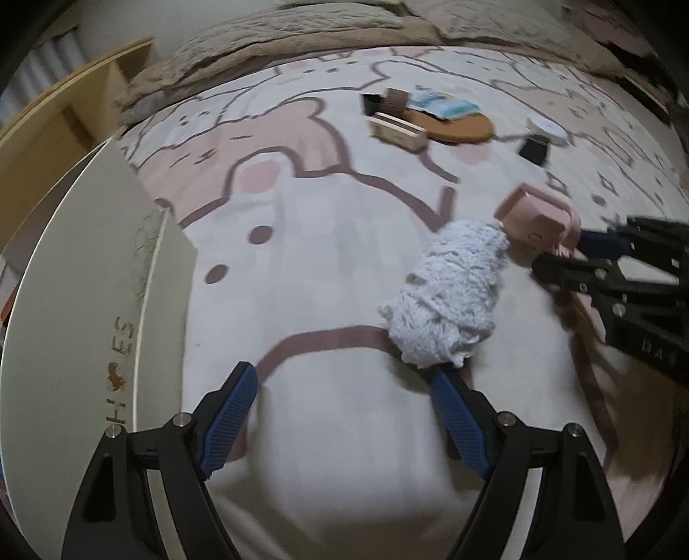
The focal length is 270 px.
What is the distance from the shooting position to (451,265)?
0.104 m

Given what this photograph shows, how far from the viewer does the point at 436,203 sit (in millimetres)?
173

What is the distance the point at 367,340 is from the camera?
0.441 ft

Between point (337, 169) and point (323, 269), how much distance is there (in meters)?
0.107

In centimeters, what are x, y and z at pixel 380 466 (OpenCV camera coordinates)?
(1.8, 7.8, 10.2)

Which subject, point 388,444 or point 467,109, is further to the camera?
point 467,109

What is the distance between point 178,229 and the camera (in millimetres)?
164

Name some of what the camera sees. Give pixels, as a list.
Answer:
- cream shoe box (86, 301)

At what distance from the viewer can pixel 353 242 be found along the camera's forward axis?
0.168 m

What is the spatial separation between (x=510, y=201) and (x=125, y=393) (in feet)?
0.744

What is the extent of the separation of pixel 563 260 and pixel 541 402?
77 millimetres

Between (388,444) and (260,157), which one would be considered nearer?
(388,444)

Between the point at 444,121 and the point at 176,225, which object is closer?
the point at 176,225

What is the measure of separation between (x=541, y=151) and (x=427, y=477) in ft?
0.884

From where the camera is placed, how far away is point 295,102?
0.312 m

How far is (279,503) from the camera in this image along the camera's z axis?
0.097m

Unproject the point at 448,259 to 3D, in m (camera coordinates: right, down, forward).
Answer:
(0.046, -0.015, 0.106)

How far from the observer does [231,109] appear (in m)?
0.343
